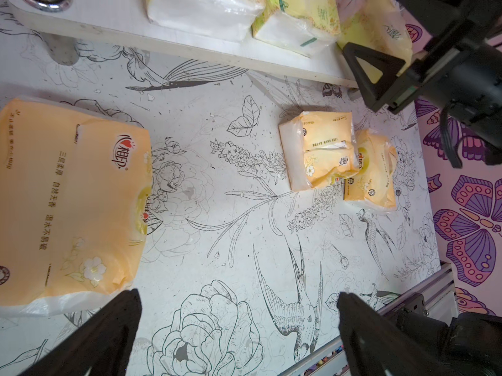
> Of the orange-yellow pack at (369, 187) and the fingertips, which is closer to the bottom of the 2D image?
the fingertips
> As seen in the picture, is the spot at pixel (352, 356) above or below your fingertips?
below
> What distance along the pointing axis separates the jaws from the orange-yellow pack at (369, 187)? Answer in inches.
9.8 inches
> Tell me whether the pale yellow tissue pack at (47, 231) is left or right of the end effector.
left
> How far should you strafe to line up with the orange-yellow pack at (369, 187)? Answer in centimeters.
21.6 centimeters to the right
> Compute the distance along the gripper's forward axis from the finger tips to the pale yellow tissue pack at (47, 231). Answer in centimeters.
4.9 centimeters
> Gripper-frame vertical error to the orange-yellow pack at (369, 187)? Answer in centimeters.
7.4 centimeters down
